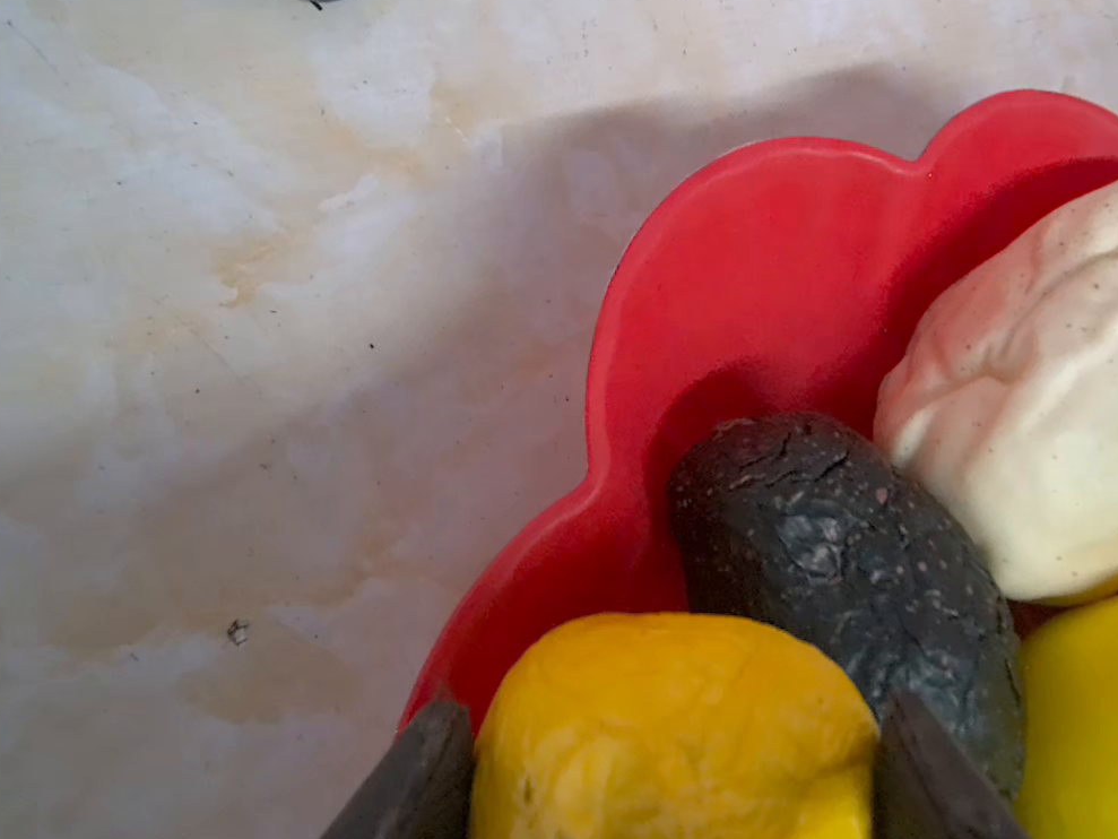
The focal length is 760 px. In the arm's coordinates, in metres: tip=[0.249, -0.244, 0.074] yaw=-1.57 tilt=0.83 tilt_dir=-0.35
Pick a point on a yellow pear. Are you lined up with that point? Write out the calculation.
Yellow pear: at (660, 816)
Spot straight below the gripper: (661, 746)
Gap right in the image ~ -0.007 m
Gap up in the image ~ -0.002 m
Image right, in the arm's axes = (cos(yaw), sin(yaw)) = (cos(-1.57), sin(-1.57)) = (0.001, -1.000)
Image up, in the arm's axes = (-sin(yaw), cos(yaw)) = (1.000, 0.001)
Move = gap right * image right + gap up * image up = -0.007 * (0.001, -1.000) + (-0.002) * (1.000, 0.001) = (-0.002, 0.007) m
New position = tip + move = (0.249, -0.244) + (-0.002, 0.007) = (0.247, -0.237) m
Distance to move = sqrt((-0.002)**2 + 0.007**2) = 0.007 m
Lined up (within 0.02 m)? 0.007 < 0.02, so yes
